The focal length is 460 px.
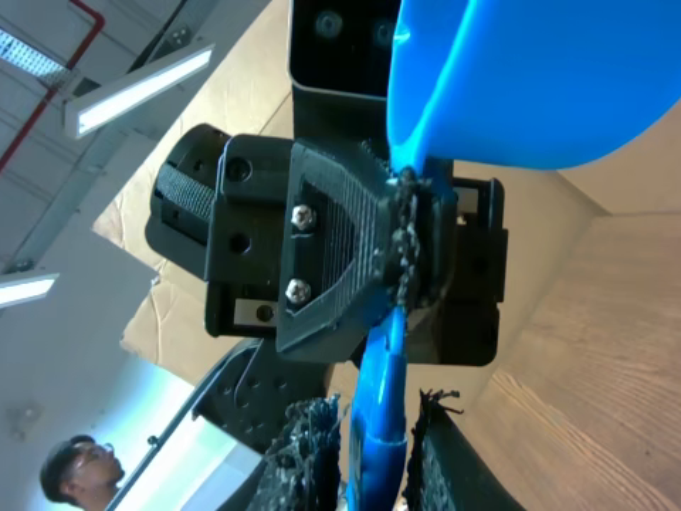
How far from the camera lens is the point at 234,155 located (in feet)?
0.49

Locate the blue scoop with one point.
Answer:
(572, 71)

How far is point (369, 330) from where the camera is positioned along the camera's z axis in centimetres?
9.9

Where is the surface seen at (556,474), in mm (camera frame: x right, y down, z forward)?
(296, 300, 602)

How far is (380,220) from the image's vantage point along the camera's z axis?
0.258ft

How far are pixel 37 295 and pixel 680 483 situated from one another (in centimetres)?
411.8

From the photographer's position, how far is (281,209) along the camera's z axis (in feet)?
0.52

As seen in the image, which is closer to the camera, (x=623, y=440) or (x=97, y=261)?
(x=623, y=440)

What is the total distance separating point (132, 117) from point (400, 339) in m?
4.04

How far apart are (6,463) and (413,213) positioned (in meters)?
4.73

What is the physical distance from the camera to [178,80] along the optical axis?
3238mm

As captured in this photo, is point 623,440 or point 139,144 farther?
point 139,144

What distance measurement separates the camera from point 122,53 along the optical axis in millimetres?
3340

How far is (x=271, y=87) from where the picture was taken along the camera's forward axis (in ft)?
3.15

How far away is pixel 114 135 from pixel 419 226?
158.05 inches

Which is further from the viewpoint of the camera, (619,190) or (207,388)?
(619,190)

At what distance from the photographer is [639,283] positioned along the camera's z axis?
66.6 centimetres

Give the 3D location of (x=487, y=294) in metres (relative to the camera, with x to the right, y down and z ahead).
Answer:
(0.051, 0.014, 0.156)
